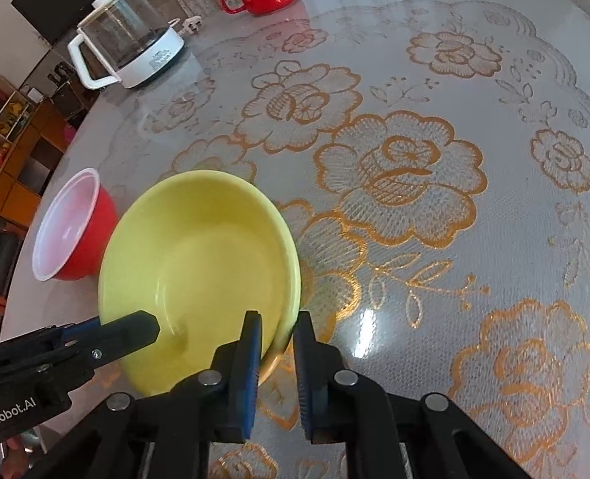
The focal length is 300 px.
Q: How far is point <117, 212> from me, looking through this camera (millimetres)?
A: 268 millimetres
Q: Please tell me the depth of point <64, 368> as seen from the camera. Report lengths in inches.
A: 3.3 inches
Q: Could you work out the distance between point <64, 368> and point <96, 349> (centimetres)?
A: 2.4 centimetres
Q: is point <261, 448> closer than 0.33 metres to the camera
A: yes
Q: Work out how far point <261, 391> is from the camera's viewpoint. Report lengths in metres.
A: 0.148 metres
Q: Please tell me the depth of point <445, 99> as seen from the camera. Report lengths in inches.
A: 7.4 inches
